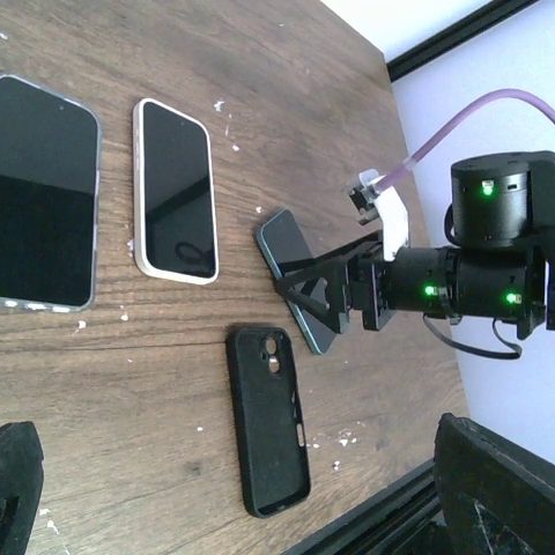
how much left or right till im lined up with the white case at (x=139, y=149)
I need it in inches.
Something like 3.0 in left.
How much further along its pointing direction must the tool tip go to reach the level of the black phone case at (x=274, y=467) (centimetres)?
About 20.7 cm.
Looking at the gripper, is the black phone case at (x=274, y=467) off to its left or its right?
Should be right.
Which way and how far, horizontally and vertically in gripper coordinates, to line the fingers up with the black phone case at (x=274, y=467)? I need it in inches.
Move the gripper 1.3 in right and 9.0 in down.
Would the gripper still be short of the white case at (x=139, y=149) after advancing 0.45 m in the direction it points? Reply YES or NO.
NO.
